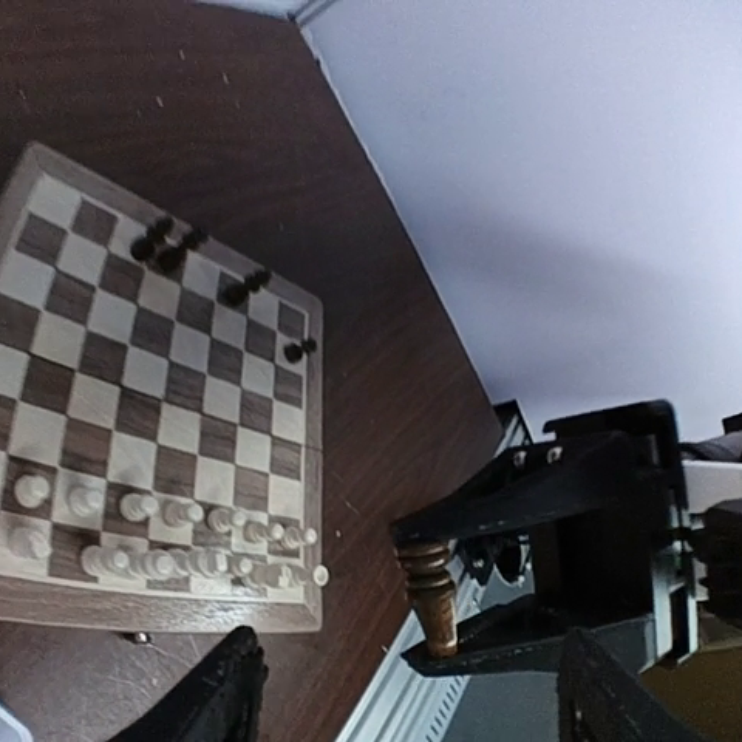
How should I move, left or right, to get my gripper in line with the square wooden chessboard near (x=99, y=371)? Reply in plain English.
Left, judging by the image.
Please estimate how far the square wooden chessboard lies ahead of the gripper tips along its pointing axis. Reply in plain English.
About 18.8 centimetres, forward only.
